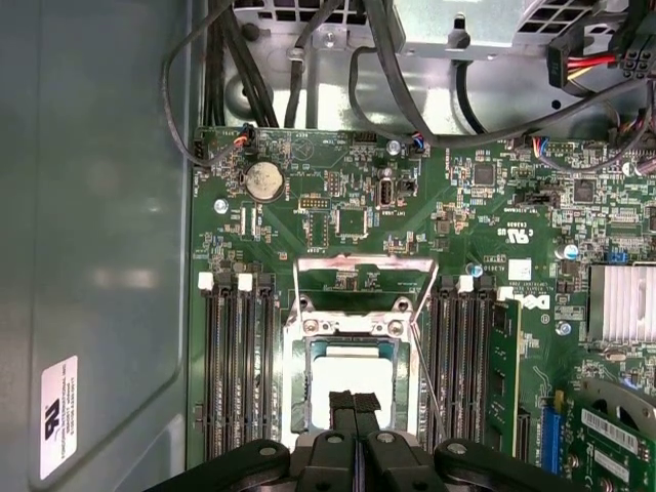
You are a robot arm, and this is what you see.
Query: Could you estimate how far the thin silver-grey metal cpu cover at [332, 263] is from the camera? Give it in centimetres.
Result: 22.4 cm
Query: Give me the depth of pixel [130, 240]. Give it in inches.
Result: 6.2 in
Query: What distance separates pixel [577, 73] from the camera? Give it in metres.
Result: 0.195 m
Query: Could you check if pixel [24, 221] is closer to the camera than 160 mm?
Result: Yep
